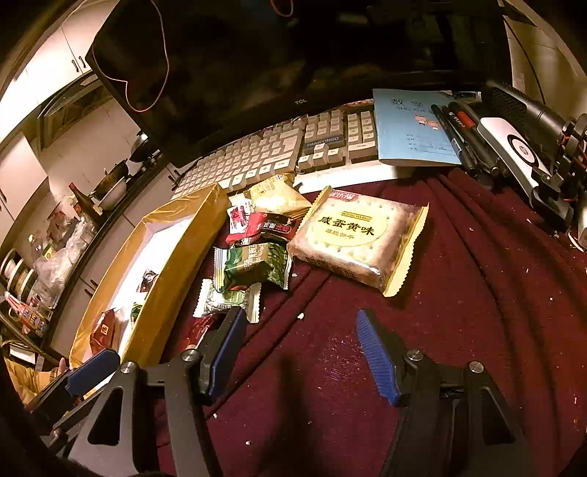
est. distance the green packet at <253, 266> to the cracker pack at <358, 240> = 75 mm.
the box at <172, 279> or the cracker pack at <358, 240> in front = The cracker pack.
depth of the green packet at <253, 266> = 160 mm.
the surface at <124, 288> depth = 292 mm.
